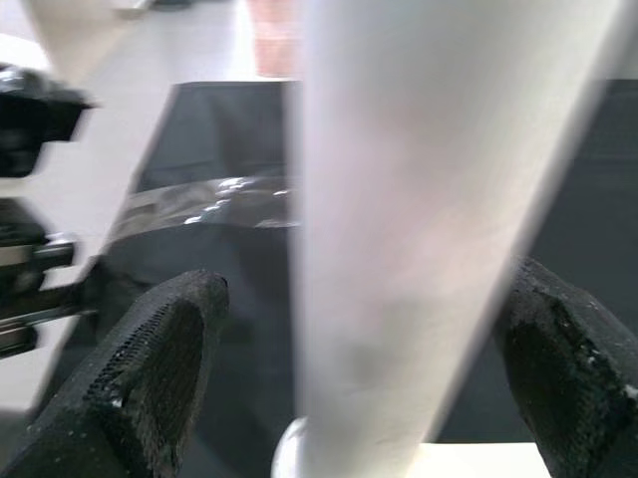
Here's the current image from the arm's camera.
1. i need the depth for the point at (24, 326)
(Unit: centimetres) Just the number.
19.6
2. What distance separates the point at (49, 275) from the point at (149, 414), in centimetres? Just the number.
19.0
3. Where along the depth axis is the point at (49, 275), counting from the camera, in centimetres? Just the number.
21.4
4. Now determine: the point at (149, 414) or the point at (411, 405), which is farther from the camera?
point at (411, 405)
